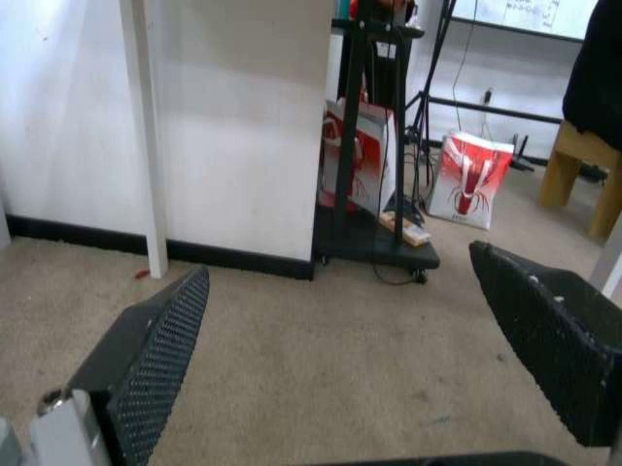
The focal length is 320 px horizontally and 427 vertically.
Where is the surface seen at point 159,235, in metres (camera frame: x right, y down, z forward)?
(-0.415, -0.006, 0.849)

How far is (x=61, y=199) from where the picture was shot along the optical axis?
35.40 inches

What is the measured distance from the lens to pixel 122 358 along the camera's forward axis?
7.3 cm

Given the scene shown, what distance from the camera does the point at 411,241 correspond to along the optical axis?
1.05 metres

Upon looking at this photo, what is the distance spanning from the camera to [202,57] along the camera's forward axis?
0.77 m

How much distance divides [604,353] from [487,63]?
3.13 m

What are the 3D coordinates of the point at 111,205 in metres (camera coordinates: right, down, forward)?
(-0.582, -0.071, 0.903)

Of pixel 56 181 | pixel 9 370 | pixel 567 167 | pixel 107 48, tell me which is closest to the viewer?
pixel 9 370

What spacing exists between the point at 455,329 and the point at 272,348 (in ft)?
1.68

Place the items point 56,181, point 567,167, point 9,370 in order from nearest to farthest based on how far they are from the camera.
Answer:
point 9,370 < point 56,181 < point 567,167

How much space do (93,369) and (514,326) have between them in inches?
4.35

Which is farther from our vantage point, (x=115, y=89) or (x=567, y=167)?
(x=567, y=167)

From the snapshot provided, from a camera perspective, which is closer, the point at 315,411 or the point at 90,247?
the point at 315,411

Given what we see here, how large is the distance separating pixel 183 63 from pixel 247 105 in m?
0.17

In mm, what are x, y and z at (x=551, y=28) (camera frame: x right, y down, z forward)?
(1758, -1167, 2318)

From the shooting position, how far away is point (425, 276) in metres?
1.05

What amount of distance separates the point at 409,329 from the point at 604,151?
4.906 ft

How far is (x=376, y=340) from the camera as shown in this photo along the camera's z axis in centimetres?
79.6

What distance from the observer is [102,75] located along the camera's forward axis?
0.79 metres

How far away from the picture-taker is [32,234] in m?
0.93

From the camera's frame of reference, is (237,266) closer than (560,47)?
Yes

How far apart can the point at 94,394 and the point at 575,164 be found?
2372 mm

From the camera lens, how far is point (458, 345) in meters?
0.83
